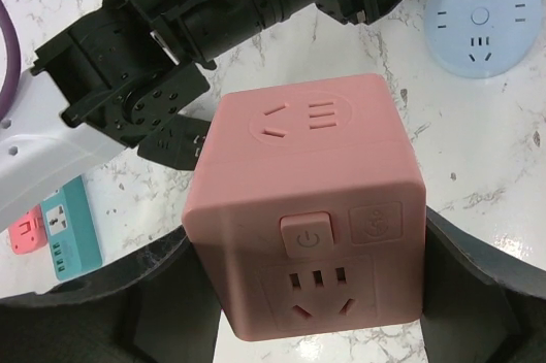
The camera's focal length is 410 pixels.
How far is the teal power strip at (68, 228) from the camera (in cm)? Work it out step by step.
True span ≈ 5.7 cm
Endpoints: (48, 234), (92, 223)
Span in the image = √((92 - 48)² + (234 - 223)²) = 45 px
Depth = focal length × true span / span in the image = 410 × 5.7 / 45 = 51.9 cm
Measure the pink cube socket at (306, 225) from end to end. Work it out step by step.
True span ≈ 8.1 cm
Endpoints: (289, 85), (320, 332)
Span in the image = √((320 - 289)² + (332 - 85)²) = 249 px
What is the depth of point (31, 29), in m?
0.624
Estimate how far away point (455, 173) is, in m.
0.385
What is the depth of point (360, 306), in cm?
11.8
